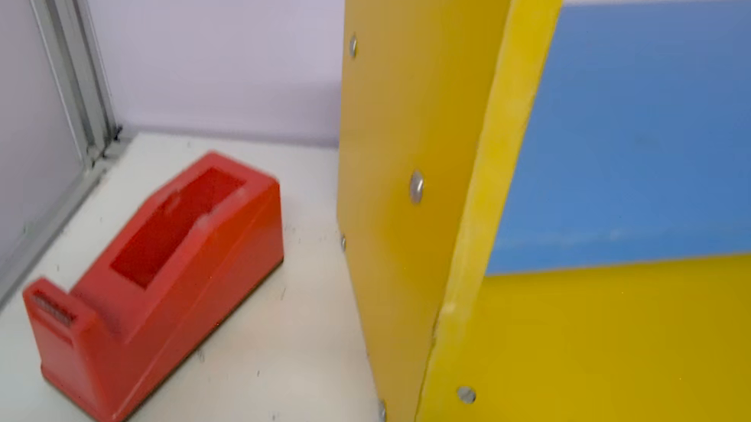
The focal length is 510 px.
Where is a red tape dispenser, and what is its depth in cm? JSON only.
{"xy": [196, 248], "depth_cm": 28.5}
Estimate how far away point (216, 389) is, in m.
0.295
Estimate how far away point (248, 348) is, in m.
0.314
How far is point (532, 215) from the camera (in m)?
0.171
